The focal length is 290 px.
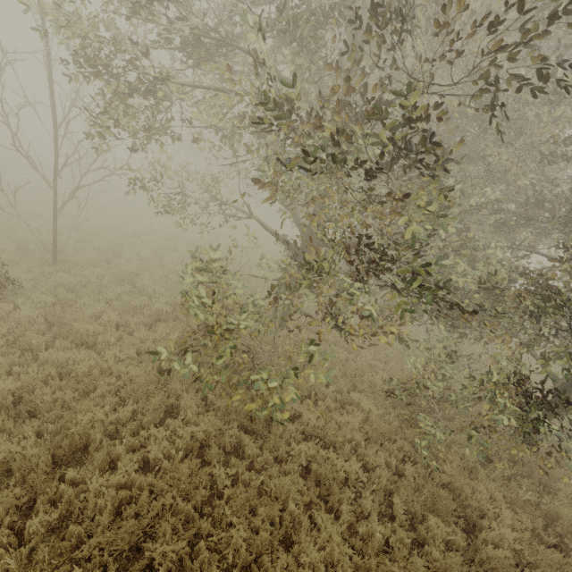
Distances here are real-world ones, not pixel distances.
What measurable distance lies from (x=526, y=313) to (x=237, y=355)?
6.60 m

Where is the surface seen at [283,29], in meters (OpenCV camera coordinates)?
(-0.04, -4.59, 5.11)

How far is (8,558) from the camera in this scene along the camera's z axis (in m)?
3.39

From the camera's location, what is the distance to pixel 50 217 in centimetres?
1463

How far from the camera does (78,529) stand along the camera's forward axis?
399cm

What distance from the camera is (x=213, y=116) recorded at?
18.2 ft

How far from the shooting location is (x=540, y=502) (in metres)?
6.08

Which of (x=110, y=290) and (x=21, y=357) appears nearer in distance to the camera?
(x=21, y=357)

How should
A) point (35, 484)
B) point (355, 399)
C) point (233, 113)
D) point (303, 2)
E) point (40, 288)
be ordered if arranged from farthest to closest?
1. point (40, 288)
2. point (355, 399)
3. point (233, 113)
4. point (303, 2)
5. point (35, 484)

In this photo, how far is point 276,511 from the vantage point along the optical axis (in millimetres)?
4816

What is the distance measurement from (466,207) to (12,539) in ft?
31.4

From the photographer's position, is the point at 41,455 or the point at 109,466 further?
the point at 109,466

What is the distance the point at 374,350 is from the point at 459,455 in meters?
4.28

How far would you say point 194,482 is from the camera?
4.86m

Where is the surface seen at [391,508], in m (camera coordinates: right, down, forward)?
(2.10, 4.40, 5.66)

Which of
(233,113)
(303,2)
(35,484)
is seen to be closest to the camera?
(35,484)

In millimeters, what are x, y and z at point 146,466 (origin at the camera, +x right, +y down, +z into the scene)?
(-2560, 3296, 5234)

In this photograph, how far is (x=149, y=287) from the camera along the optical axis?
400 inches

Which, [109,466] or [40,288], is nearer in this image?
[109,466]

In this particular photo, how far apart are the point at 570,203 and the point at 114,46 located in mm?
10502

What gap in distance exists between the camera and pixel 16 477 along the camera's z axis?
14.7 ft

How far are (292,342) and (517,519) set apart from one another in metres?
6.57

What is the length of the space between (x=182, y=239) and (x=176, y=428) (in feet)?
43.2
